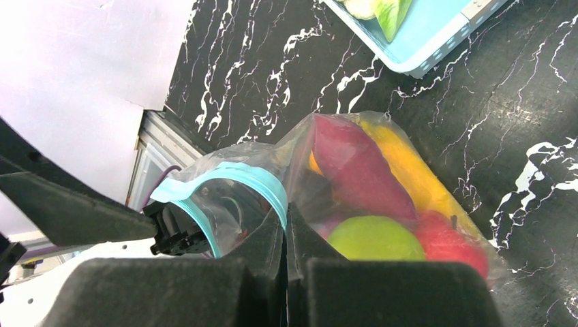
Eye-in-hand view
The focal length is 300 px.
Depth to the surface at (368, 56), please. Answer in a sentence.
From where the picture was taken, the surface at (368, 56) is about 35.9 centimeters away.
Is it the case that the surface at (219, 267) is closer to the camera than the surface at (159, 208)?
Yes
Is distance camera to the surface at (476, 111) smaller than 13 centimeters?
No
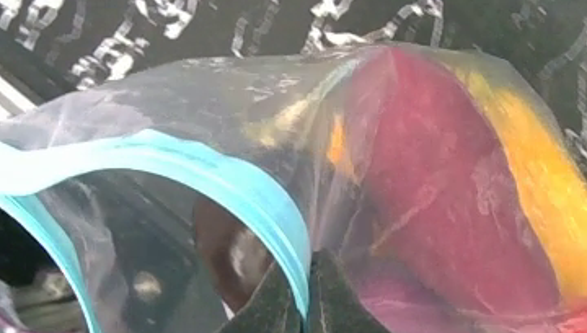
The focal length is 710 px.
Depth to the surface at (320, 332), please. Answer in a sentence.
From where the picture was taken, the surface at (320, 332) is about 10.0 centimeters away.
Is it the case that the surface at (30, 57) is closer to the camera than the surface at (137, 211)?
No
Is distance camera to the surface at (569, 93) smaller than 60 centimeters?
Yes
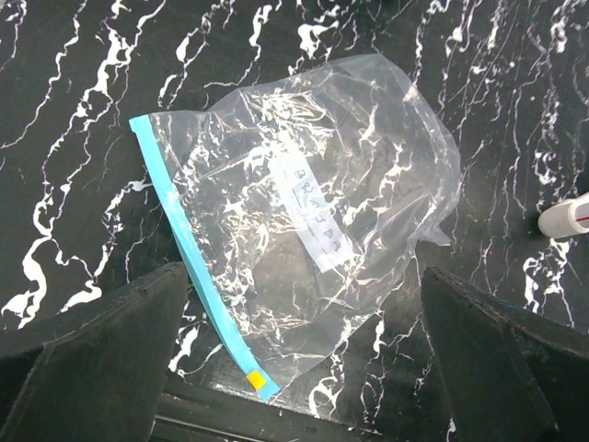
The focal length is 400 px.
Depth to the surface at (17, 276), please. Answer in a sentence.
From where the picture was taken, the surface at (17, 276) is about 31.4 centimeters away.
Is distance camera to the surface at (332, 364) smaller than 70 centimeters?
Yes
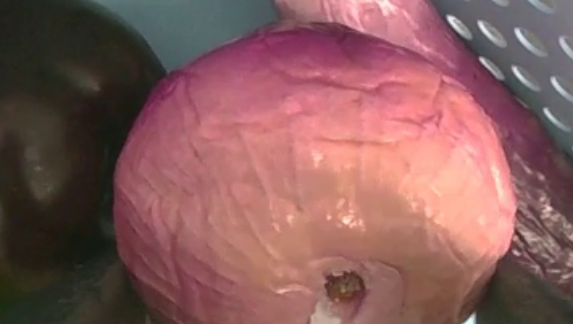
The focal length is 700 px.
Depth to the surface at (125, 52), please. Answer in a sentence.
From where the picture was taken, the surface at (125, 52) is about 13.6 centimeters away.
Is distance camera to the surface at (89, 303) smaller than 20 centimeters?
Yes
